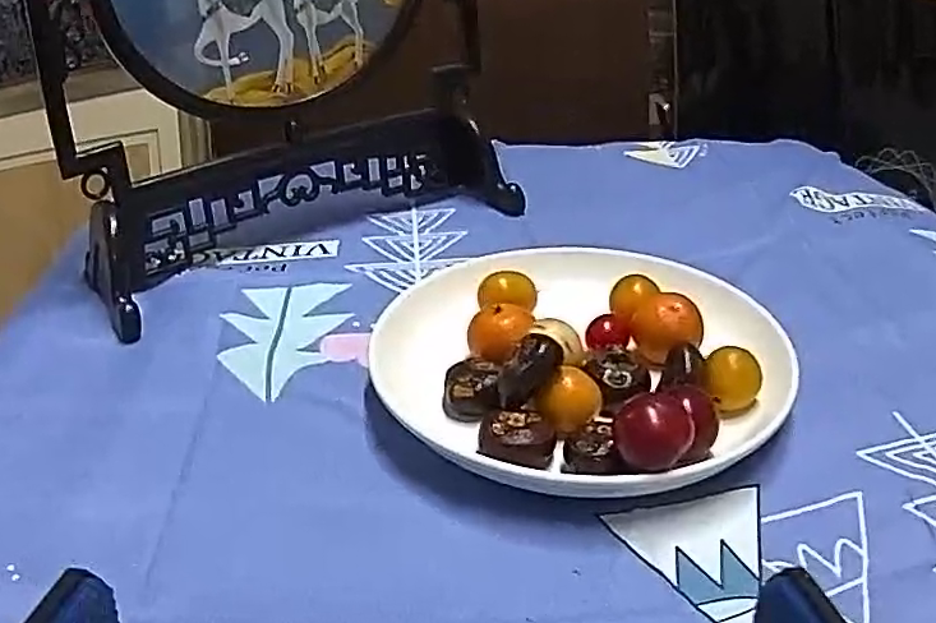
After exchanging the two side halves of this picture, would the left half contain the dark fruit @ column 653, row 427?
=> Yes.
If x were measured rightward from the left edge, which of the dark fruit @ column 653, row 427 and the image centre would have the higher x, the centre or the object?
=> The object.
